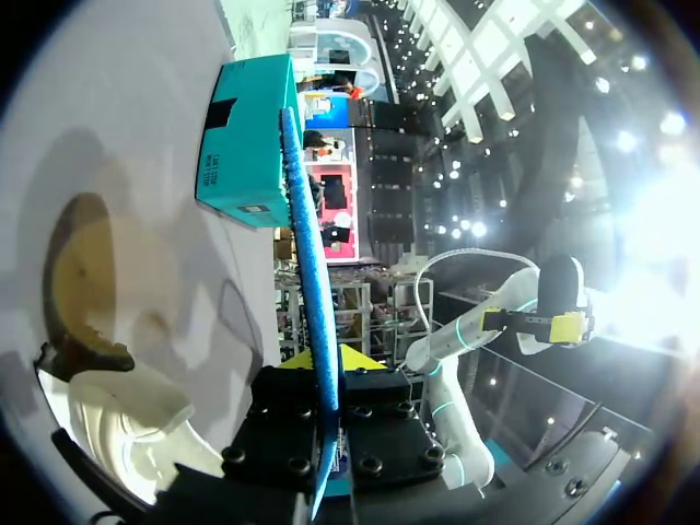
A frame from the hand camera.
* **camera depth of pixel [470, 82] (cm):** 388.5
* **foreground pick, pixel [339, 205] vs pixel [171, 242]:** pixel [171, 242]
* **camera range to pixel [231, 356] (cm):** 41.0
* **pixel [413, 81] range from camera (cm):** 606.7
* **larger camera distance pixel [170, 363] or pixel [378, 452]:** pixel [170, 363]
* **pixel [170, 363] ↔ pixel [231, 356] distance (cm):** 21.5
